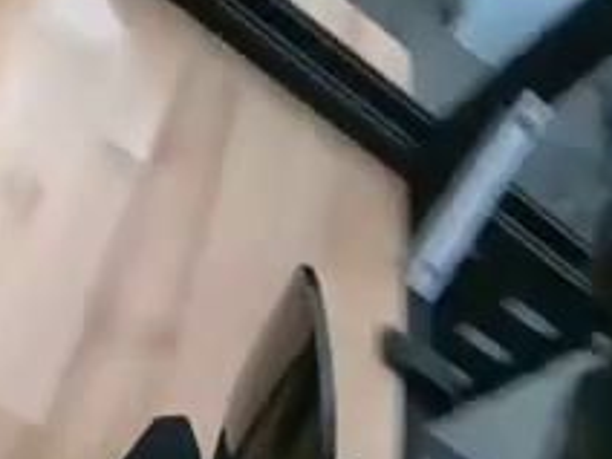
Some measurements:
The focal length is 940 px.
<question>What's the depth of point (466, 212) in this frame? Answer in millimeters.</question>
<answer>645 mm</answer>
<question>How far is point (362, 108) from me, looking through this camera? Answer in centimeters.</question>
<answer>68.6 cm</answer>
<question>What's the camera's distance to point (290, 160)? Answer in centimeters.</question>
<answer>61.9 cm</answer>
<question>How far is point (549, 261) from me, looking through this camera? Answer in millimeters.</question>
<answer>750 mm</answer>
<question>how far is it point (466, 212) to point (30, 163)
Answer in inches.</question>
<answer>12.1 in</answer>
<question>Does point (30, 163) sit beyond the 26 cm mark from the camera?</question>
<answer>Yes</answer>
